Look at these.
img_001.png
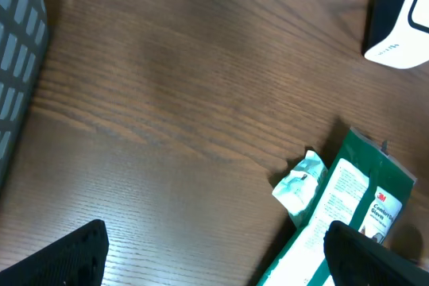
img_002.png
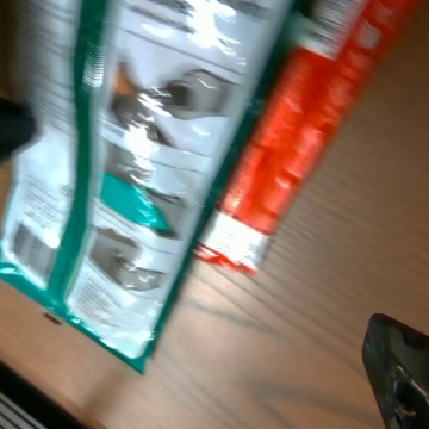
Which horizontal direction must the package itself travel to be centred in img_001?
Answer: left
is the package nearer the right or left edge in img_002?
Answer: left
